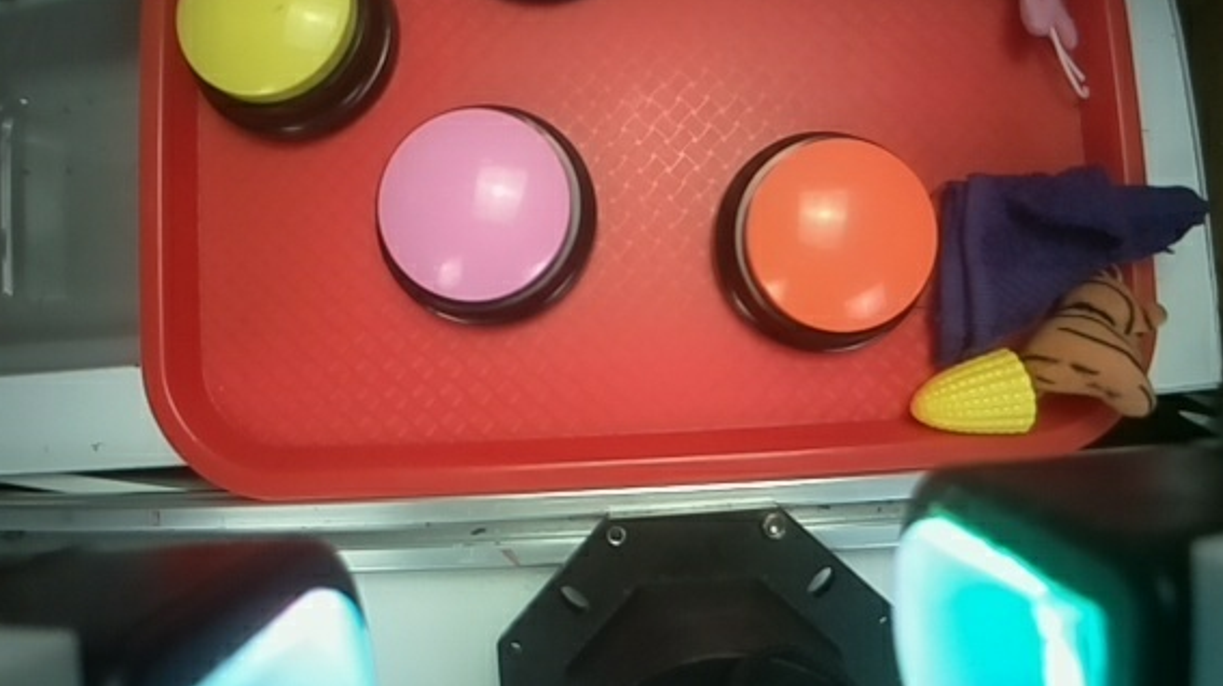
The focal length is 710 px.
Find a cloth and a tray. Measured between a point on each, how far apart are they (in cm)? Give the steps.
Cloth: pixel (1032, 251), depth ≈ 27.5 cm
Tray: pixel (848, 423), depth ≈ 29.3 cm
Difference in the image plane ≈ 9.8 cm
Depth difference = 29.3 - 27.5 = 1.8 cm
Distance = √(difference in the image plane² + depth difference²) = √(9.8² + 1.8²) = 10.0 cm
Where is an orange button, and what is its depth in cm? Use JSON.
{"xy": [842, 236], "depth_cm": 26.1}
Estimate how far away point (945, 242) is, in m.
0.287
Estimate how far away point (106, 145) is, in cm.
29.5
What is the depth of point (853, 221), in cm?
26.1
